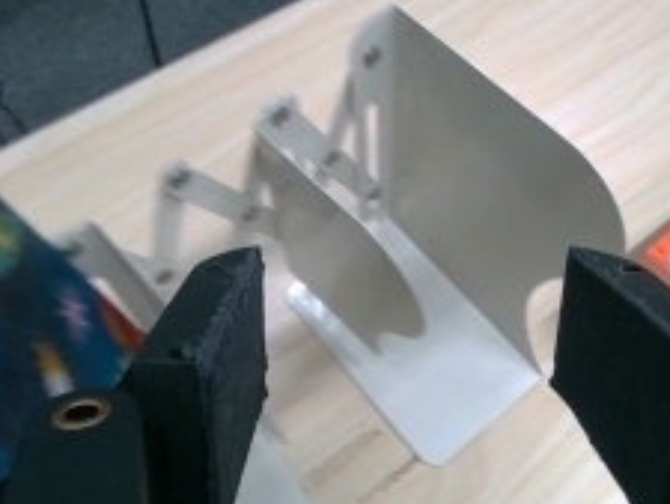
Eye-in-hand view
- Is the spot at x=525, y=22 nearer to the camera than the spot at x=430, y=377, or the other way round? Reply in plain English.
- Of the spot at x=430, y=377 and the spot at x=525, y=22, the shallower in depth is the spot at x=430, y=377.
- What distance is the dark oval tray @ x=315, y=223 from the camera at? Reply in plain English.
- I can't spot any dark oval tray.
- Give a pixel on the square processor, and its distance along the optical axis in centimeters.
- No square processor in view, so I can't say.
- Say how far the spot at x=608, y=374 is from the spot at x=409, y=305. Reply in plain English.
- The straight-line distance between the spot at x=608, y=374 and the spot at x=409, y=305 is 17.5 cm.
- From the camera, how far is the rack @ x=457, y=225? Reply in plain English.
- In this image, the depth of the rack @ x=457, y=225 is roughly 34.3 cm.
